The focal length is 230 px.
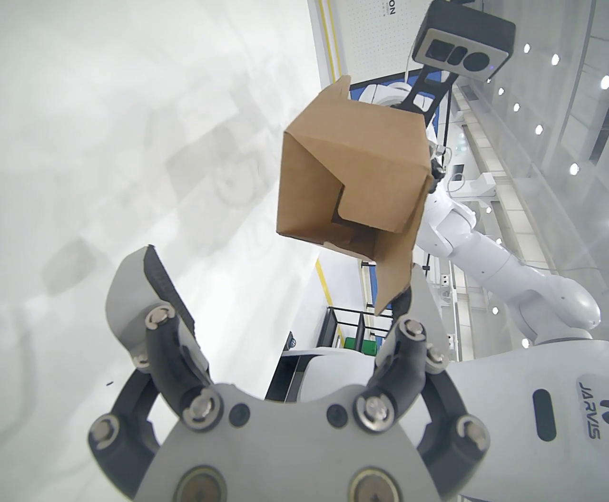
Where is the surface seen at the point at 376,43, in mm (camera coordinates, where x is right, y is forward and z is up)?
(858, 2157, 2116)

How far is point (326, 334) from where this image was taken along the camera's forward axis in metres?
2.52

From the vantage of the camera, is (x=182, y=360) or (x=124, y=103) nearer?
(x=182, y=360)

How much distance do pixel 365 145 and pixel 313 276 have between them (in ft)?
6.99

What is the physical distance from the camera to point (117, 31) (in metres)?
0.14

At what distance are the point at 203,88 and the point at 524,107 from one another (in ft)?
22.40

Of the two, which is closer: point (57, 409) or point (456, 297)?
point (57, 409)

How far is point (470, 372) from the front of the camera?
15.55 inches

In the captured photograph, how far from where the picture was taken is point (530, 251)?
13.177ft

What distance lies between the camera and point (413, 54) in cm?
17.1

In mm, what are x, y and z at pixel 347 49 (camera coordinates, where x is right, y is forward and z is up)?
(593, 2282, 2162)

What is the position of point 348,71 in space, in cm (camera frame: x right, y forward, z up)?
(63.0, 243.3, 203.4)

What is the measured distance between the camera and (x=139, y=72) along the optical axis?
0.523 ft

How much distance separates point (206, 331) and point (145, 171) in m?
0.17

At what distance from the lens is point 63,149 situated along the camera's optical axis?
0.12 m

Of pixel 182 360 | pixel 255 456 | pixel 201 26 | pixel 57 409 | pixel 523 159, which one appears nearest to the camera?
pixel 255 456

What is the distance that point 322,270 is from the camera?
8.047ft

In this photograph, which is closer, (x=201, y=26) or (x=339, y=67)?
(x=201, y=26)

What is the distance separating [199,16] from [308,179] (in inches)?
8.43

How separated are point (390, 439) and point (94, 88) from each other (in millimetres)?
228

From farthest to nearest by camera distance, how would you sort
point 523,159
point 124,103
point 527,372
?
1. point 523,159
2. point 527,372
3. point 124,103

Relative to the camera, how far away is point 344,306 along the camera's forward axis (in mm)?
3275

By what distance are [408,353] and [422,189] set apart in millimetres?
86
